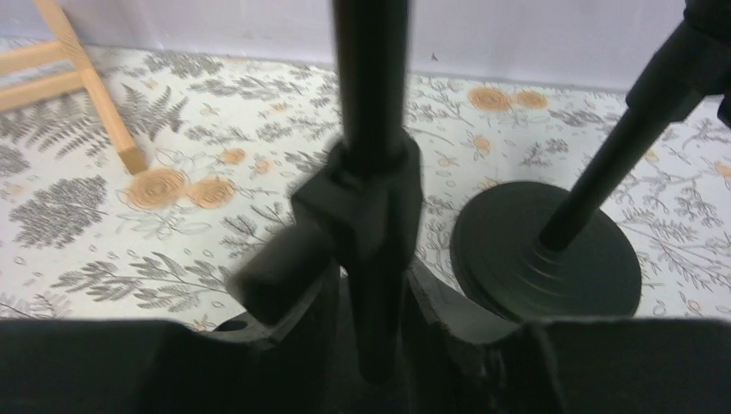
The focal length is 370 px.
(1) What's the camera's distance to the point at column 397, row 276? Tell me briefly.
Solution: Close to 100 millimetres.
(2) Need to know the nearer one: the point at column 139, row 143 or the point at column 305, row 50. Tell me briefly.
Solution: The point at column 139, row 143 is in front.
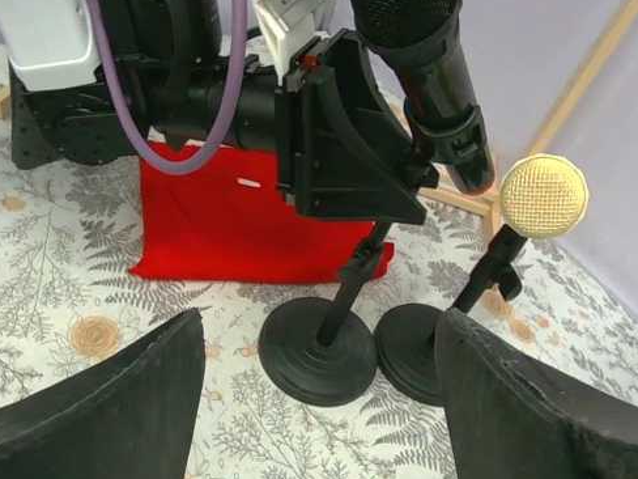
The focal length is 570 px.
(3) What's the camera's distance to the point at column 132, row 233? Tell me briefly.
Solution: Close to 559 millimetres.
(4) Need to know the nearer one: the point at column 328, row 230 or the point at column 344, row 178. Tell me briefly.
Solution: The point at column 344, row 178 is in front.
